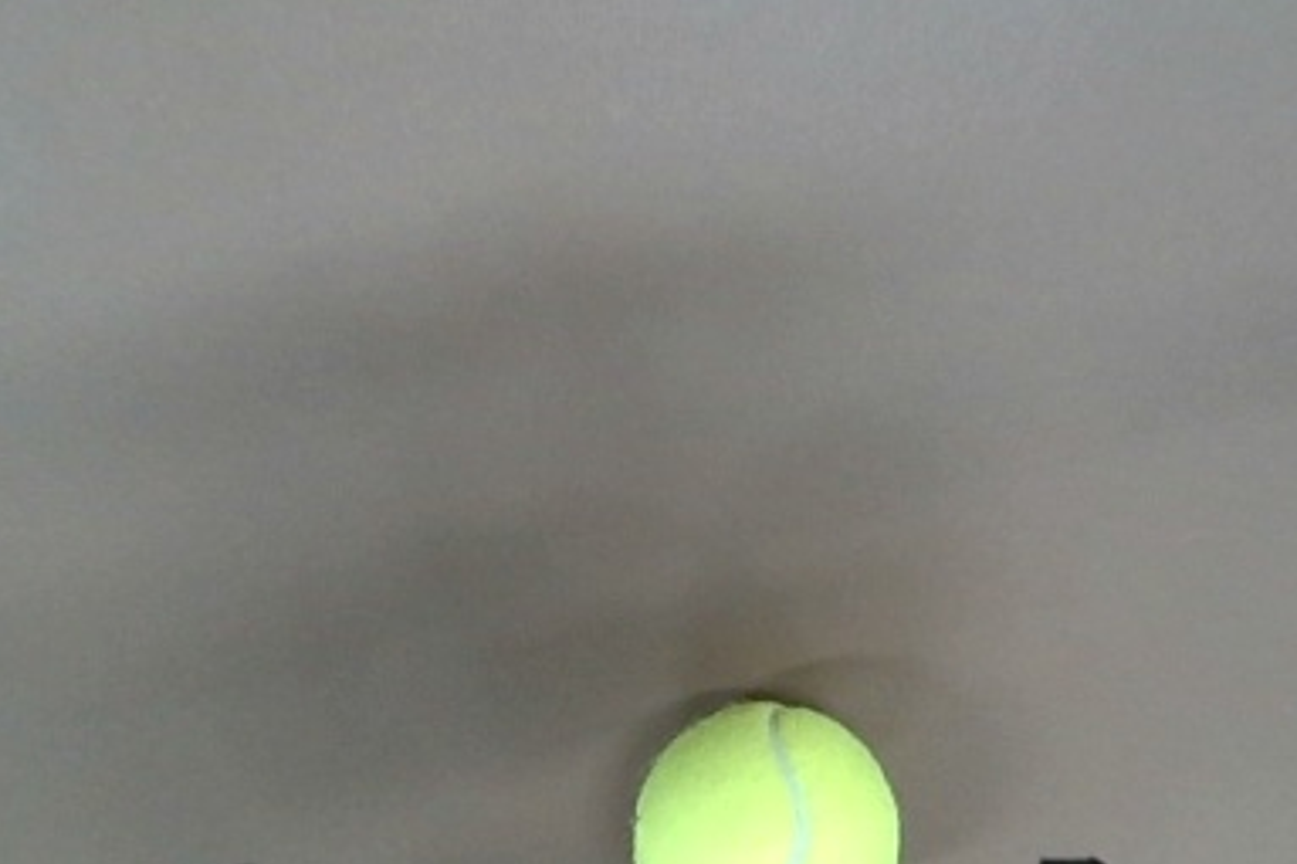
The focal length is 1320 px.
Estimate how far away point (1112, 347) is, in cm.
32.8
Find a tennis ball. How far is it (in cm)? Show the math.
Location: (767, 831)
Endpoints: (634, 840), (899, 840)
Apparent span = 899 - 634 = 265 px
Physical span: about 6.4 cm
Depth = focal length * physical span / apparent span = 1320 * 6.4 / 265 = 31.9 cm
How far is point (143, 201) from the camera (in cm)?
31.8
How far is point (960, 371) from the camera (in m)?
0.33
